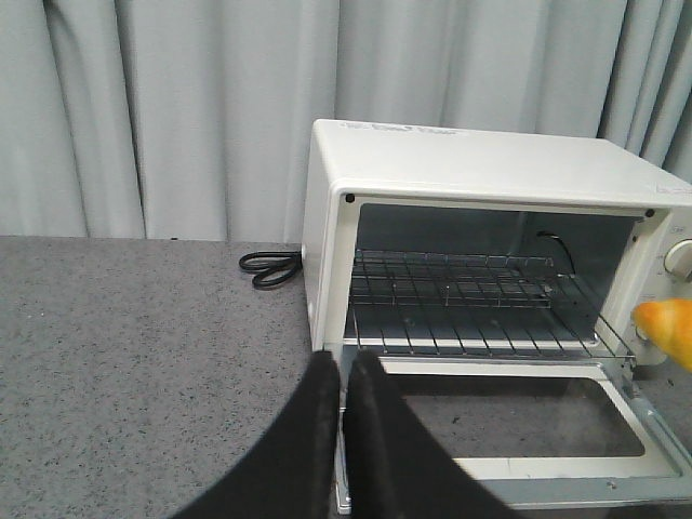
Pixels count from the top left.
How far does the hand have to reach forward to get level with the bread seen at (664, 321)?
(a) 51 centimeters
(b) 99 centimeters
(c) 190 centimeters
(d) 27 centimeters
d
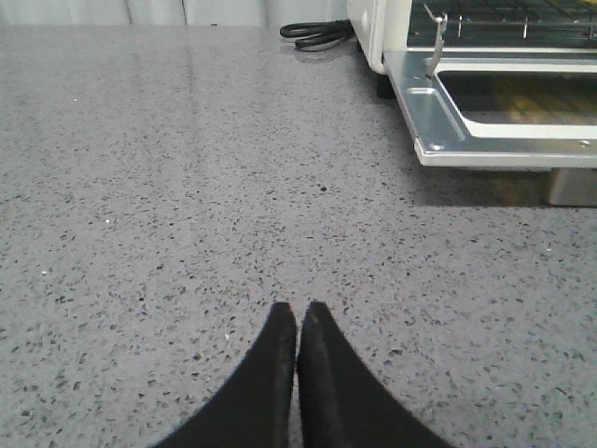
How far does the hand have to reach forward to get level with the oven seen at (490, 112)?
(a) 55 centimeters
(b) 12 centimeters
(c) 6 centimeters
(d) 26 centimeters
d
